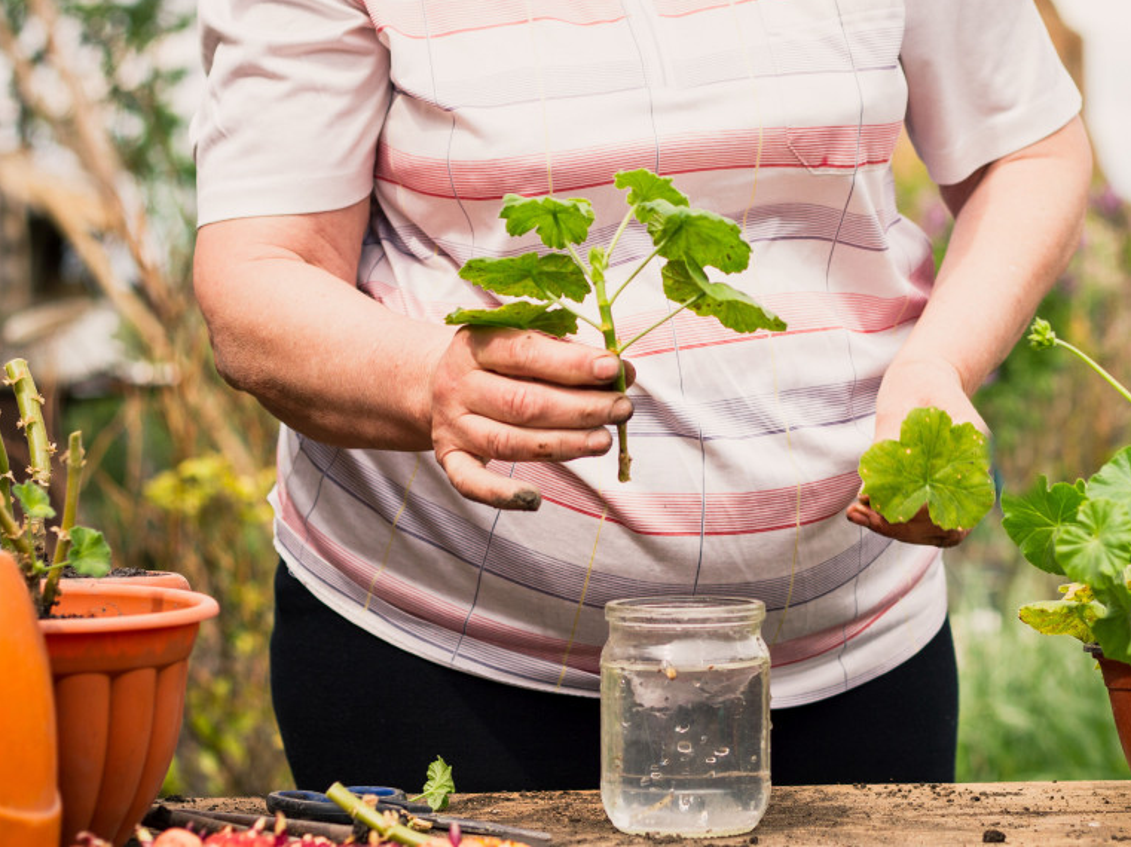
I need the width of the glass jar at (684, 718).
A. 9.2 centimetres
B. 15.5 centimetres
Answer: A.
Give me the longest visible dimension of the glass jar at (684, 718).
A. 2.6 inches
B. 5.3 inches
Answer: B.
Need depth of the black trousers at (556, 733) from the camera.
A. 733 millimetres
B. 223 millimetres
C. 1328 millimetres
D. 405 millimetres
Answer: C.
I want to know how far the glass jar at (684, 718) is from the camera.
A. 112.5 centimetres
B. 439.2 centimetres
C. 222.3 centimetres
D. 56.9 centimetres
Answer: A.
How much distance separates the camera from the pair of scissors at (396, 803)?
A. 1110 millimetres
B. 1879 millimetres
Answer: A.
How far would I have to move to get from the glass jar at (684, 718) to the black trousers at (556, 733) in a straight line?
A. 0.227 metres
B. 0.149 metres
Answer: A.
